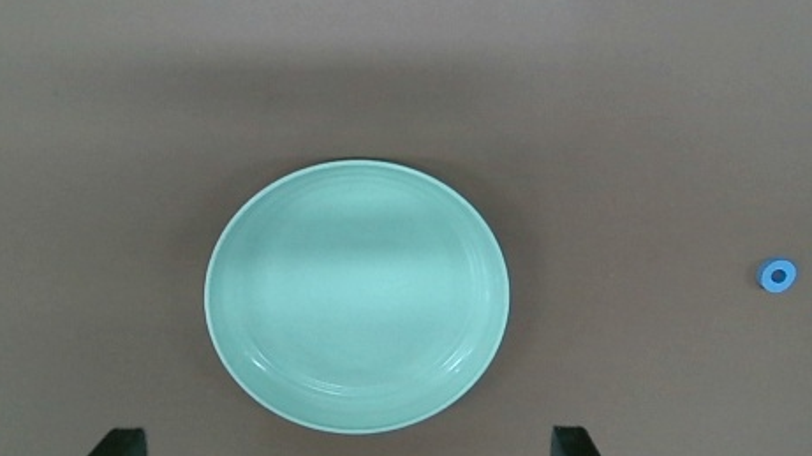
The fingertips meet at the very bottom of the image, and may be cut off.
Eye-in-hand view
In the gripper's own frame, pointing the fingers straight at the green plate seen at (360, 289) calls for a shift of 0.014 m left and 0.036 m down.
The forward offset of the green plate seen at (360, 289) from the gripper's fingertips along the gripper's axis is 0.298 m.
